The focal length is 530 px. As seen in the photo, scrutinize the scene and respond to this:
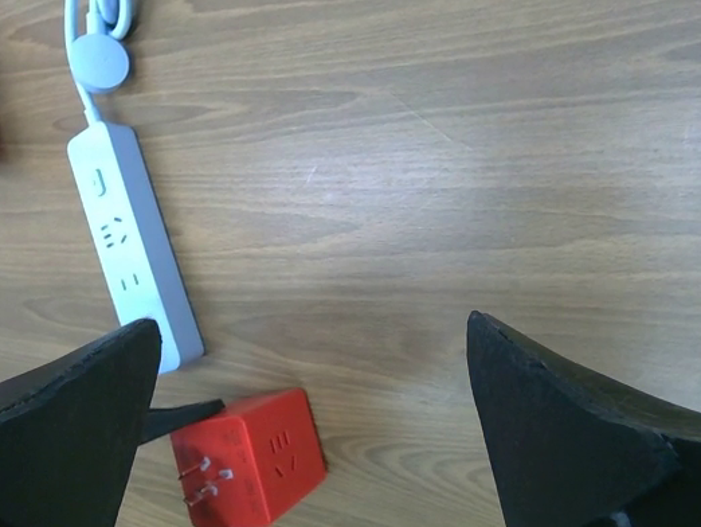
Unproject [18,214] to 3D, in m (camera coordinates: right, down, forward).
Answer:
(-0.281, -0.041, 0.435)

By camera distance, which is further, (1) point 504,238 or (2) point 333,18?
(2) point 333,18

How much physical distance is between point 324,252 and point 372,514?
160mm

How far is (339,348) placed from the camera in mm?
317

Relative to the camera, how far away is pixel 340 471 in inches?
12.84

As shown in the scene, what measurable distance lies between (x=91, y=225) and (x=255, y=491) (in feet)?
0.693

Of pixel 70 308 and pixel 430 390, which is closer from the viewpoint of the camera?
pixel 430 390

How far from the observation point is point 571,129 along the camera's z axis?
9.84 inches

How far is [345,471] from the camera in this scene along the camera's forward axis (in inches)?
12.79

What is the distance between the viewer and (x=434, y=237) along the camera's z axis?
284 millimetres

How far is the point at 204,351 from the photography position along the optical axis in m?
0.362

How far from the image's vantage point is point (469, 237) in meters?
0.276

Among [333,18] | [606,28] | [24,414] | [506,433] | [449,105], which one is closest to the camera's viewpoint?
[24,414]

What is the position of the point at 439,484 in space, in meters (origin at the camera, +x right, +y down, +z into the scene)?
(0.050, 0.124, 0.299)

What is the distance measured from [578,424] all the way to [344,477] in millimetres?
267

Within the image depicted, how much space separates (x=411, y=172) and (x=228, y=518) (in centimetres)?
21.2

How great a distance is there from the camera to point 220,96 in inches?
13.11

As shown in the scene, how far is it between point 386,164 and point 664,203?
0.133m

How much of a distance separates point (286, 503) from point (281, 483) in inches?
0.44

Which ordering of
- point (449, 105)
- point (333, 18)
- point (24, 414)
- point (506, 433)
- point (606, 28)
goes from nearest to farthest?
point (24, 414)
point (506, 433)
point (606, 28)
point (449, 105)
point (333, 18)

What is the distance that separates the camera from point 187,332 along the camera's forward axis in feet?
1.144

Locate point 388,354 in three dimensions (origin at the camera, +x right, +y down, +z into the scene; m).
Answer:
(0.022, 0.051, 0.303)

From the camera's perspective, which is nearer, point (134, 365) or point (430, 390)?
point (134, 365)
